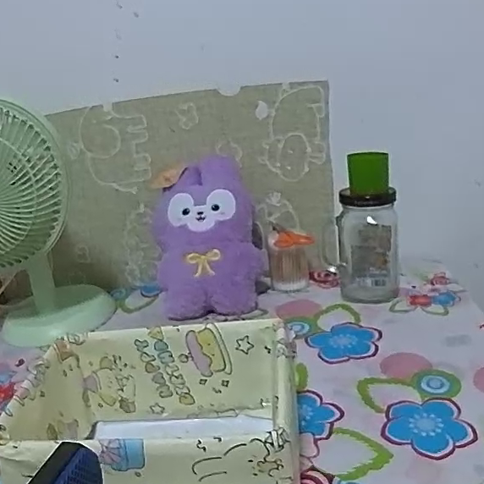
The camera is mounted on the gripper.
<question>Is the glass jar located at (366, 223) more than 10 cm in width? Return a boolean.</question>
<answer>False</answer>
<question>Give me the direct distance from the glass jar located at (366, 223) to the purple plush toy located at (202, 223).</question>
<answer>20.7 cm</answer>
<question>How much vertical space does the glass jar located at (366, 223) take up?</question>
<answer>13.5 cm</answer>
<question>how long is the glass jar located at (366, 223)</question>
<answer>13.9 cm</answer>
